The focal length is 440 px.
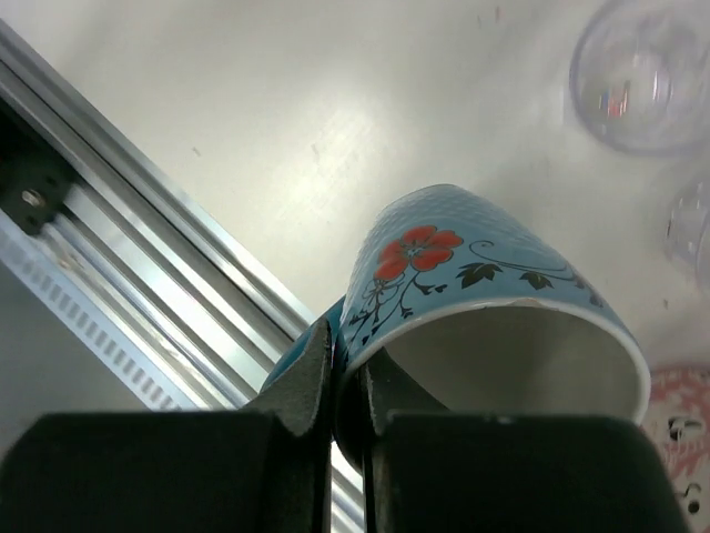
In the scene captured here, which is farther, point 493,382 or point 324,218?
point 324,218

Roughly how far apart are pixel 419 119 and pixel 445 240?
6.17 inches

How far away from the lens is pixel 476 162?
9.70 inches

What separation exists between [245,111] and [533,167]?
0.179 meters

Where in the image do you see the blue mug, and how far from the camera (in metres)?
(444, 279), 0.099 metres

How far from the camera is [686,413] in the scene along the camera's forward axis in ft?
0.651

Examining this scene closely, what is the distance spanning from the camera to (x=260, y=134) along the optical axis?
279mm

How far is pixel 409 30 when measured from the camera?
24.1cm

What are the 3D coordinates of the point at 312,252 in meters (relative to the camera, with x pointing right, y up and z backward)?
(-0.027, 0.010, -0.287)

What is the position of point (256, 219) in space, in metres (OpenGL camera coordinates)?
(-0.065, 0.033, -0.293)

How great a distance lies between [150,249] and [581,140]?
11.63 inches

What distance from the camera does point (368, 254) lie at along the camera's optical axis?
0.464ft

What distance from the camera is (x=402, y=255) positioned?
0.117 metres

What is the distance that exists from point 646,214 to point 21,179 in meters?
0.424

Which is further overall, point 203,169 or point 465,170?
point 203,169

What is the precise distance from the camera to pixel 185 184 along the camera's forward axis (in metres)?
0.303

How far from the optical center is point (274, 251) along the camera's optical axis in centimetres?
29.5

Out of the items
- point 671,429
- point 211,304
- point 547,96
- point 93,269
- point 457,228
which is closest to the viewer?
point 457,228
